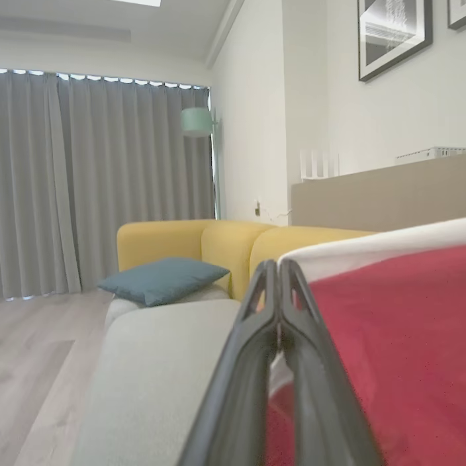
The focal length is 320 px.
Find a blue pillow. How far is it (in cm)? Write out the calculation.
Location: (156, 282)
Endpoints: (117, 295), (217, 266)
Apparent size = sqrt((217 - 117)**2 + (295 - 266)**2) = 104 px
Physical size ~ 49.0 cm
Depth = focal length * physical size / apparent size = 320 * 49.0 / 104 = 150.8 cm
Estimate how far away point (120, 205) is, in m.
3.258
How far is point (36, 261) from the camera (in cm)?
298.5
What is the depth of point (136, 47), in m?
3.152
